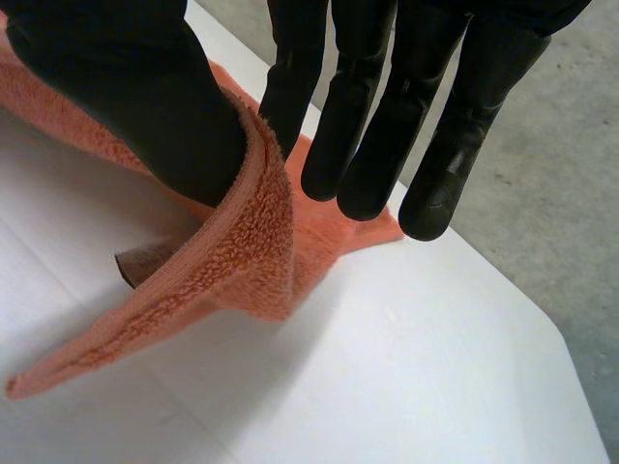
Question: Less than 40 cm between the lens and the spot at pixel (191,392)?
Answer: Yes.

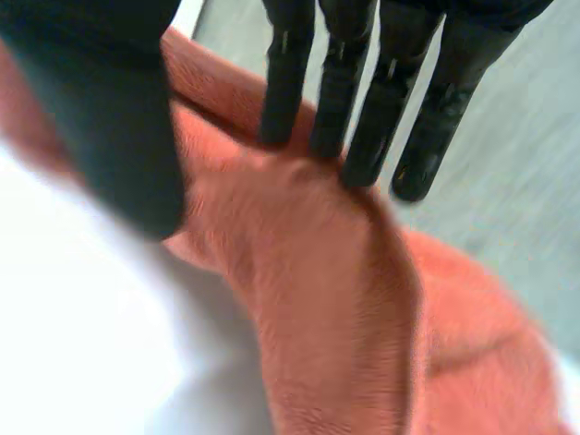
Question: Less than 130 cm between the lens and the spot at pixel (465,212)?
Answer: Yes.

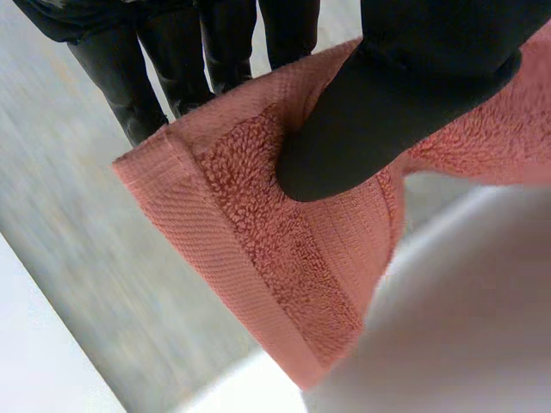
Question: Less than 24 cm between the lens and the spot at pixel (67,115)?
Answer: No.

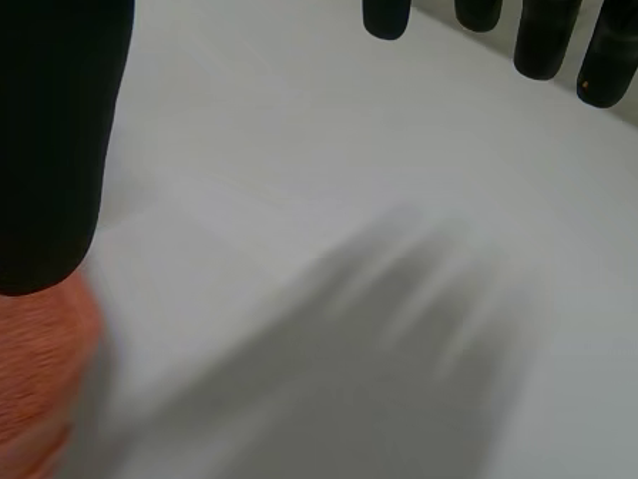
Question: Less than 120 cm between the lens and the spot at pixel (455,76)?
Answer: Yes.

